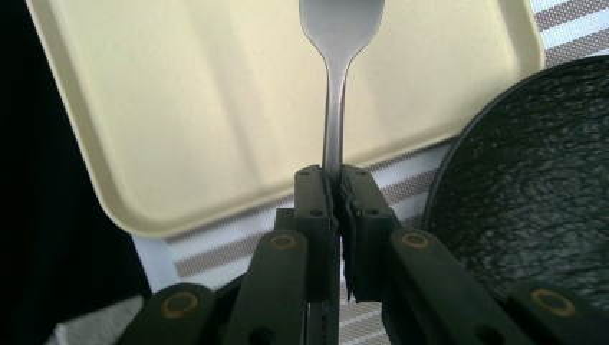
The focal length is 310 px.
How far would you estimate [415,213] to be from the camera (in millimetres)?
193

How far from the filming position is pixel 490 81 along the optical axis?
18.7 centimetres

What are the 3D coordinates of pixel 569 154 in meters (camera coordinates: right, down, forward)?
(0.152, -0.010, 0.177)

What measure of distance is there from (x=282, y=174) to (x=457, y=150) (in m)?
0.10

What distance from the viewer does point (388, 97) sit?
190 millimetres

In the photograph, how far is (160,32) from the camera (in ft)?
0.62

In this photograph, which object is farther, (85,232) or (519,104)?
(85,232)

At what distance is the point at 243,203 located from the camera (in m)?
0.19

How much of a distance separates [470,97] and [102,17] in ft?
0.75

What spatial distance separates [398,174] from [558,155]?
8.9cm

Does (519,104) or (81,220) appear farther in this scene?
(81,220)

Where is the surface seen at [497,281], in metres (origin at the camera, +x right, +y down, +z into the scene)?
(0.112, 0.063, 0.180)

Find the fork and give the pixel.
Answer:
[338, 86]

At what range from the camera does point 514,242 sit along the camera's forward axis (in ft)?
0.59

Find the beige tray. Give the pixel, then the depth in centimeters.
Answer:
(217, 108), 19.1 centimeters

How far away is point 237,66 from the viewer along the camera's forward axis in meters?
0.19

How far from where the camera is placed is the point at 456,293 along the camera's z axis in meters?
0.05

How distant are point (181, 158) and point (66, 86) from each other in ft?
0.26
